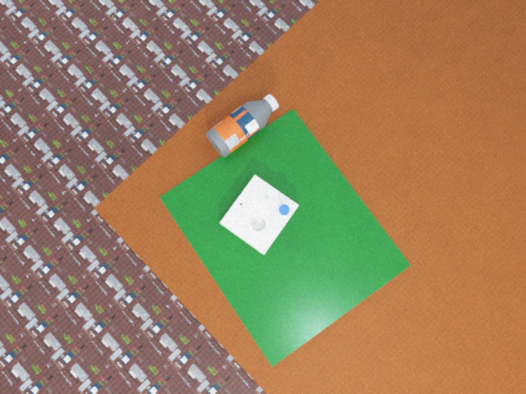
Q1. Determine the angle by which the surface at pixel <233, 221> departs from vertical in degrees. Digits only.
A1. 90

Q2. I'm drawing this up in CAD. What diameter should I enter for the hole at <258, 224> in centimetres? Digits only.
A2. 3

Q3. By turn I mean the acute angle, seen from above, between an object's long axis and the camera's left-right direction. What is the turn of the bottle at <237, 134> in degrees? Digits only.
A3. 39

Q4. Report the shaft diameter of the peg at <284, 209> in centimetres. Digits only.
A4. 2

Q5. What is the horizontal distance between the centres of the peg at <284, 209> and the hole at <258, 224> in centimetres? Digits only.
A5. 5

